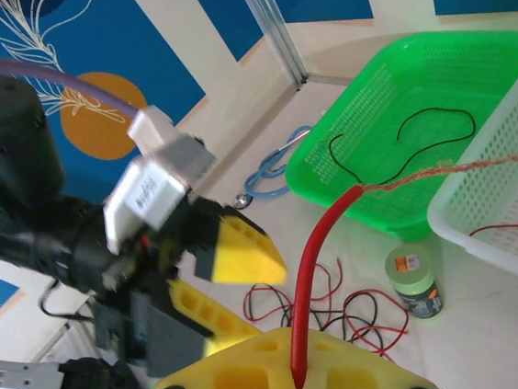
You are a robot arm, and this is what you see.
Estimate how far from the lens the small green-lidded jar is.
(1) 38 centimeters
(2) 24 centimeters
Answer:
(1)
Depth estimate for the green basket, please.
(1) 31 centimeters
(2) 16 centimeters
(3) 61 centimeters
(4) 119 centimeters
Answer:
(3)
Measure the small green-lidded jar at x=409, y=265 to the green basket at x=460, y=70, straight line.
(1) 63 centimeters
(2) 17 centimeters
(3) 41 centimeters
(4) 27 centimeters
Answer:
(3)
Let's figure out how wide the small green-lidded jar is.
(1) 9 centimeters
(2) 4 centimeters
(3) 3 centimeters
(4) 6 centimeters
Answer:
(2)
